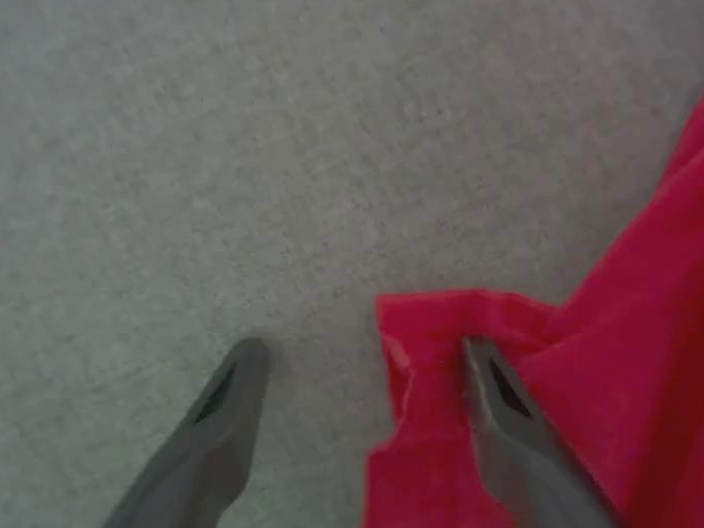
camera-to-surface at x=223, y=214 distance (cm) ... 10.7
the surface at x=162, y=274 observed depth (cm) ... 10.7
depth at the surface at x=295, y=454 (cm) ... 10.0
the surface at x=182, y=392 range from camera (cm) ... 10.3
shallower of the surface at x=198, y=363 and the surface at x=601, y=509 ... surface at x=601, y=509
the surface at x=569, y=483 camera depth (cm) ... 6.5
